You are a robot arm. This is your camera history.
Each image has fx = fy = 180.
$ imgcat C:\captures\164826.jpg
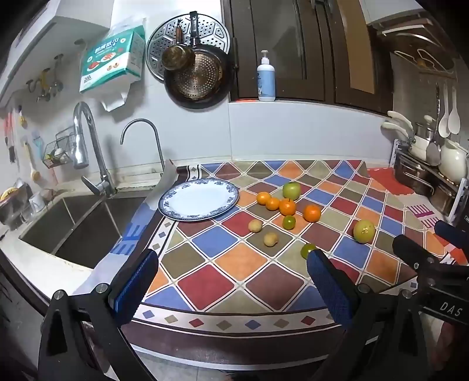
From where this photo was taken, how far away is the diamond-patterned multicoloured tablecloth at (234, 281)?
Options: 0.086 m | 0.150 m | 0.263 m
0.263 m

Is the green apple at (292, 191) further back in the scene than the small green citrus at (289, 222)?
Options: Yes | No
Yes

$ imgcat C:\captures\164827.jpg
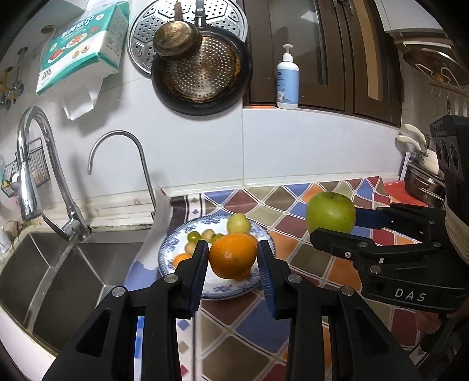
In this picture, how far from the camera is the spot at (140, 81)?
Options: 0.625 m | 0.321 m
0.321 m

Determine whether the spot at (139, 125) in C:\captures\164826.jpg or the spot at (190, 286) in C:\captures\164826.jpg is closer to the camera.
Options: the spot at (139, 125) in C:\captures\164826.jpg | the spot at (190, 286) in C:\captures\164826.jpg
the spot at (190, 286) in C:\captures\164826.jpg

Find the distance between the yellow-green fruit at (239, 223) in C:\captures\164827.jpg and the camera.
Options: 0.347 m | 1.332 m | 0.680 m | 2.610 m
0.347 m

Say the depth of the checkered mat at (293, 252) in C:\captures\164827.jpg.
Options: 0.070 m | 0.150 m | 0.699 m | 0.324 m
0.324 m

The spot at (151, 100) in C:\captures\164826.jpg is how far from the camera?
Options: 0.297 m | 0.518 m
0.518 m

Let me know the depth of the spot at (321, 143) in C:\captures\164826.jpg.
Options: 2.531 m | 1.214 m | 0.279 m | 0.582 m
0.582 m

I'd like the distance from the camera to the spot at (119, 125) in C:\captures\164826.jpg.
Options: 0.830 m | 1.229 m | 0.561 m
0.561 m

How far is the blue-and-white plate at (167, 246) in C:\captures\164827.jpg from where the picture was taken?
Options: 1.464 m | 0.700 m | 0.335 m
0.335 m

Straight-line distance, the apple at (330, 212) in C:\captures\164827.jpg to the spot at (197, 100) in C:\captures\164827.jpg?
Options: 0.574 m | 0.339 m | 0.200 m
0.339 m

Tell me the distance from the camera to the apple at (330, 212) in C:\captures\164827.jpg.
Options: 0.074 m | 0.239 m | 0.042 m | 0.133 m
0.133 m

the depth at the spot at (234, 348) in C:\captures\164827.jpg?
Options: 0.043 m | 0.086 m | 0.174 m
0.174 m

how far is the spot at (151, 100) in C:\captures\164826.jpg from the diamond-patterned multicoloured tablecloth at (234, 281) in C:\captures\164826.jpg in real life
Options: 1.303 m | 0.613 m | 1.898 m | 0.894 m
0.613 m

